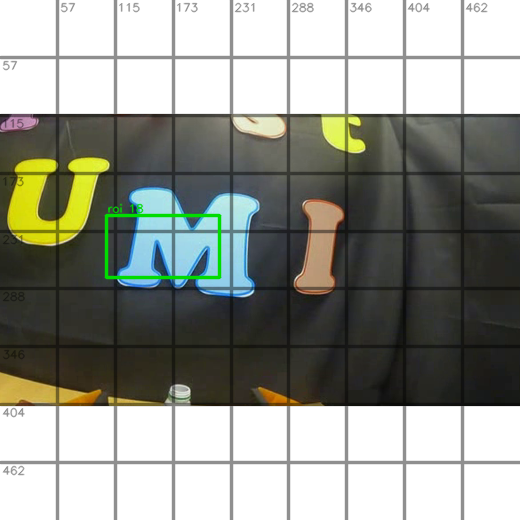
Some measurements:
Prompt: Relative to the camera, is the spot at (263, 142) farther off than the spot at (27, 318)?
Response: yes

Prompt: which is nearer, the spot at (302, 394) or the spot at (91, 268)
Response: the spot at (91, 268)

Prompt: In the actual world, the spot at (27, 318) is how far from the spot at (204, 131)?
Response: 31.4 inches

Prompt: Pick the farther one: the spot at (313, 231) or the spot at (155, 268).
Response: the spot at (313, 231)

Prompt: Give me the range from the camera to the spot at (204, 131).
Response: 29.8 inches

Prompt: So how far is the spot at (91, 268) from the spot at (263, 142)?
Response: 24.9 inches

